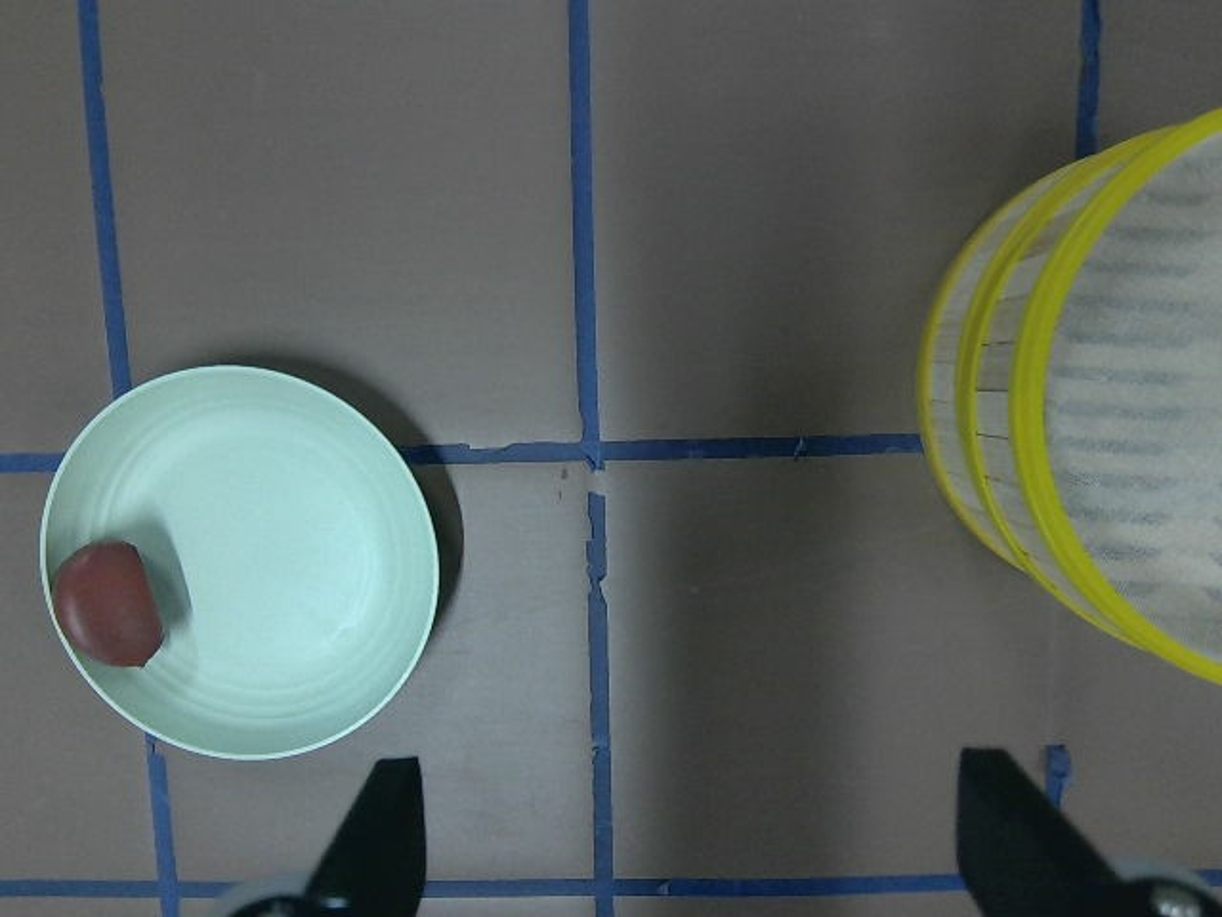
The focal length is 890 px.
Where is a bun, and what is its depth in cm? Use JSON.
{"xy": [111, 602], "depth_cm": 43.0}
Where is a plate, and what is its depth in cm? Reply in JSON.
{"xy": [289, 572], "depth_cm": 46.4}
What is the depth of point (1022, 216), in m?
0.390
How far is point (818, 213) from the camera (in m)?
0.440
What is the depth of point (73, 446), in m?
0.433
